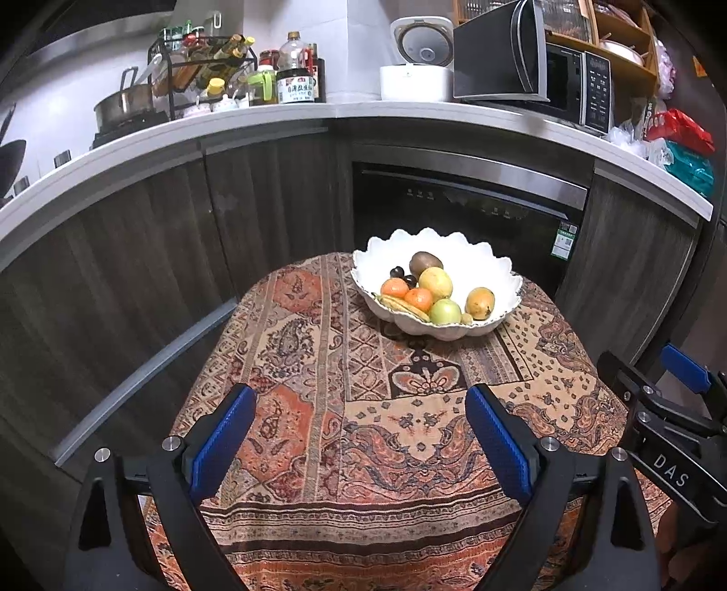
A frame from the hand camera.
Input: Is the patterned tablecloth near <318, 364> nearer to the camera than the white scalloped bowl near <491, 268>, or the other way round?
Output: The patterned tablecloth
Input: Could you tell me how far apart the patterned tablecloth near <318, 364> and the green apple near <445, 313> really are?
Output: 7.6 in
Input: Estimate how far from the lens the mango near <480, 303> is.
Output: 15.9 in
